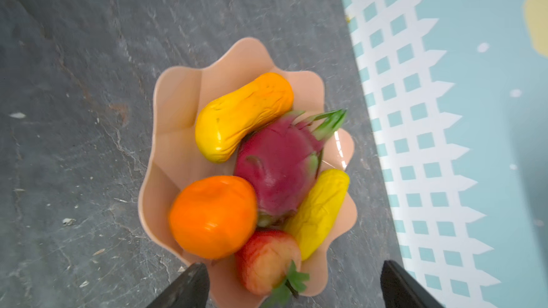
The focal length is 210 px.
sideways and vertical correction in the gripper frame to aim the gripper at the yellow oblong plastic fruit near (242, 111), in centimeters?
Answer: Left: 4.7 cm and up: 3.4 cm.
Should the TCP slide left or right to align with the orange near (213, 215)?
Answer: Left.
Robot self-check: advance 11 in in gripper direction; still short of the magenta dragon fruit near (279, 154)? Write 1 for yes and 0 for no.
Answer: 0
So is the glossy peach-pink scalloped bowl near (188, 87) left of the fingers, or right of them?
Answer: Left.
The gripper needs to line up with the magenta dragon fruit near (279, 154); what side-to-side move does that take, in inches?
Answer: Left: 0.5 in.
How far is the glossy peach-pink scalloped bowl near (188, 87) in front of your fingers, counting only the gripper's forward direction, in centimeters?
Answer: 13.1 cm.
